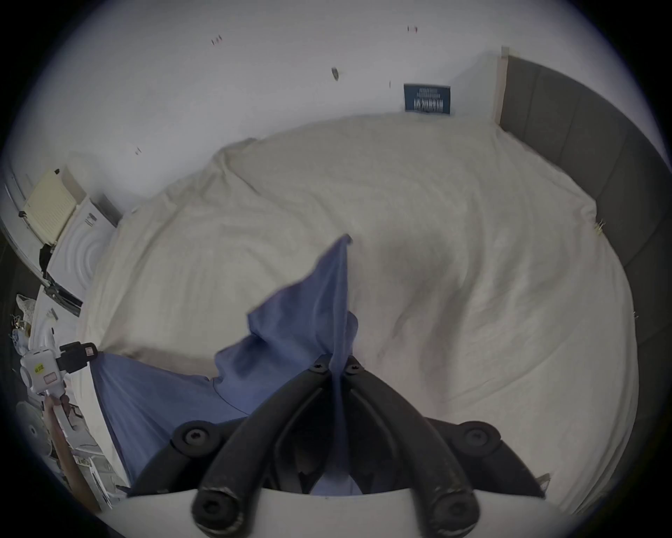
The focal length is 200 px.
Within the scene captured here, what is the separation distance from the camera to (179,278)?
1.024ft

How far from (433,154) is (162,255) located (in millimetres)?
666

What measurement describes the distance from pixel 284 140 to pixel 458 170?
1.564ft

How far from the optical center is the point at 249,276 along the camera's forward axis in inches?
10.99

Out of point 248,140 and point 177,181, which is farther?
point 177,181

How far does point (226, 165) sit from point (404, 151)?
0.500m

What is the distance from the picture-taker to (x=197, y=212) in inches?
16.10

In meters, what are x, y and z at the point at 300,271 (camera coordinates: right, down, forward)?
(-0.048, 0.004, 0.262)

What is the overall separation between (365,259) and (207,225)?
1.141 ft

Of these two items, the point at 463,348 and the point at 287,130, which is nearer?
the point at 463,348

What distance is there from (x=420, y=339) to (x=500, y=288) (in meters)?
0.121

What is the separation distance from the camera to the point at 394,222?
27.1 cm

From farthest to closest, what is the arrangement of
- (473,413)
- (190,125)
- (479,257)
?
(190,125), (479,257), (473,413)

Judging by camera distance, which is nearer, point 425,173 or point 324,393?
point 324,393

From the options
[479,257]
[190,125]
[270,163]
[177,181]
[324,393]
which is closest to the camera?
[324,393]

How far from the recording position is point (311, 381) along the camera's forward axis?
0.081 m

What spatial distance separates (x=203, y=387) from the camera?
194 mm

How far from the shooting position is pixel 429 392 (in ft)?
0.527

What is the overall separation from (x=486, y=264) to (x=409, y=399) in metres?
0.184

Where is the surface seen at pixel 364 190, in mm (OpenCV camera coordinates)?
(49, -134, 318)

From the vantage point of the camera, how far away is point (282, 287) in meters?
0.257

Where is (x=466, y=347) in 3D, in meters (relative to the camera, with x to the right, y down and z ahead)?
(0.138, 0.083, 0.171)

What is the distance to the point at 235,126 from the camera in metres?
0.565
